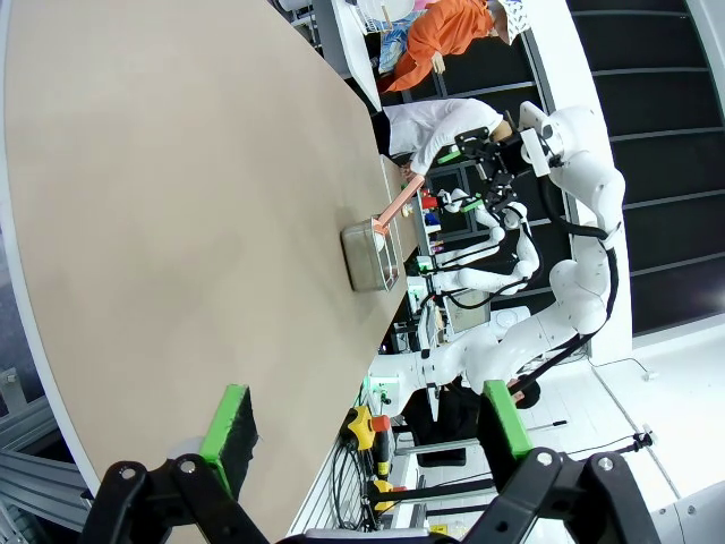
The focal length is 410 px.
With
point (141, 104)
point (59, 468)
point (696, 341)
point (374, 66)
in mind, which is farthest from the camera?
point (696, 341)

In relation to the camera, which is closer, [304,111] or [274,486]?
[274,486]

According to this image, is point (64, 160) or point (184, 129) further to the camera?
point (184, 129)

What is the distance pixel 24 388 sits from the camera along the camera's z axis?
0.694 m

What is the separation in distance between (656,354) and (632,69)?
3352 mm

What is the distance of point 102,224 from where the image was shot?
0.644ft

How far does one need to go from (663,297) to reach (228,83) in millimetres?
5127

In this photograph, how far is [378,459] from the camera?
1.016 meters

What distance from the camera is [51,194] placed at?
0.529 feet

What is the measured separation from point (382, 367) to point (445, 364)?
18.2 cm

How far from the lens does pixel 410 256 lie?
2698 mm

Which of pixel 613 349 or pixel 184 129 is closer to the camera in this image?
pixel 184 129

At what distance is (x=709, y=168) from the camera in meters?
3.426

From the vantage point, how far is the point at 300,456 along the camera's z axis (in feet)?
1.220

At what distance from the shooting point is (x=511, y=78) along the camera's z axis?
14.585 feet

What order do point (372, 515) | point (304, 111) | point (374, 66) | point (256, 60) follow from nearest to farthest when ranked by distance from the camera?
1. point (256, 60)
2. point (304, 111)
3. point (372, 515)
4. point (374, 66)

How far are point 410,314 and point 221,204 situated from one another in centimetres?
197.0

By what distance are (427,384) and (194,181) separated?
0.988 meters

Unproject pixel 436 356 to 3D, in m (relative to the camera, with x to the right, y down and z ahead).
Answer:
(0.212, 0.222, 1.145)

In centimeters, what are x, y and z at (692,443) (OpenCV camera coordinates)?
(273.8, 137.0, 240.7)

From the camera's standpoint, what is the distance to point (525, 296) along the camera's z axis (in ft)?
15.726

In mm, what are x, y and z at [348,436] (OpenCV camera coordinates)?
(-31, 360, 888)

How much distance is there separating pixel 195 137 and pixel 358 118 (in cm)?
80.6
